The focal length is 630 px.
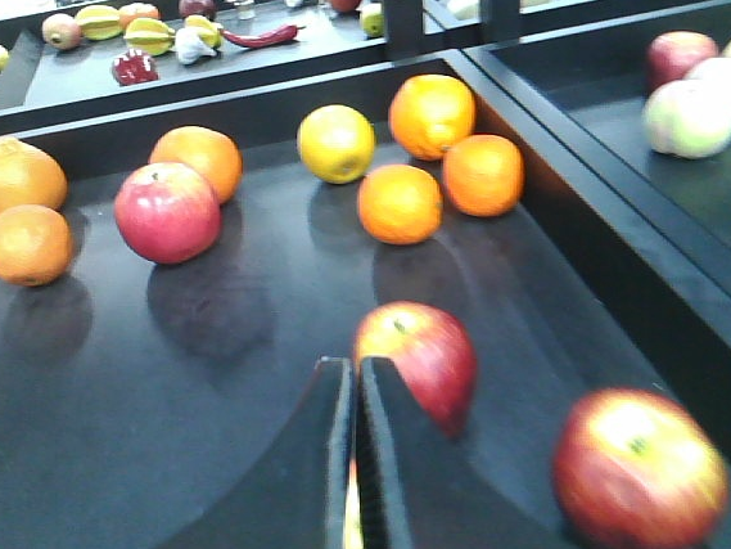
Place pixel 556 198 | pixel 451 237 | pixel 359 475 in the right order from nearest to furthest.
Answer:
1. pixel 359 475
2. pixel 556 198
3. pixel 451 237

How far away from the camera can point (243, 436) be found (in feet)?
1.416

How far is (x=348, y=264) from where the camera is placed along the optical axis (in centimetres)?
58.2

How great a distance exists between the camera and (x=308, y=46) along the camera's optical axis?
1.175 meters

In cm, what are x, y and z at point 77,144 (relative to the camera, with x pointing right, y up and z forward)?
(-36.4, 16.5, 79.3)

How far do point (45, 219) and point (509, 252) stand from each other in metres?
0.433

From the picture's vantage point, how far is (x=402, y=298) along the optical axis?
1.734 ft

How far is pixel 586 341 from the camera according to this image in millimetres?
461

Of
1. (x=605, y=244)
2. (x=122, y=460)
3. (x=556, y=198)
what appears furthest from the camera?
(x=556, y=198)

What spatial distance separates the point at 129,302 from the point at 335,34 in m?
0.817

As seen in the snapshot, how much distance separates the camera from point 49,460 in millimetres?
437

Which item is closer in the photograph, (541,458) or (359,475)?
(359,475)

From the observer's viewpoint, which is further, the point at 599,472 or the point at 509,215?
the point at 509,215

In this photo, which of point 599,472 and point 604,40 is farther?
point 604,40

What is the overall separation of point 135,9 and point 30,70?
258mm

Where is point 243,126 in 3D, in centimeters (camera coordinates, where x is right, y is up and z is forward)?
(-15.9, 19.3, 81.7)

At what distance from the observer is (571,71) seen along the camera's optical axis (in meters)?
0.833

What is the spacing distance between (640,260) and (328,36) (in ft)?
3.100

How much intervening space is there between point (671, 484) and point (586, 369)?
15.7cm

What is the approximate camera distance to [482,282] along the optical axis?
53.3cm

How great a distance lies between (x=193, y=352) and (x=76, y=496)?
0.134 m

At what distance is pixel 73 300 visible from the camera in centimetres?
59.6

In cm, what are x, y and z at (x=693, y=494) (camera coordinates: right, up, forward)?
(14.2, -9.6, 28.6)
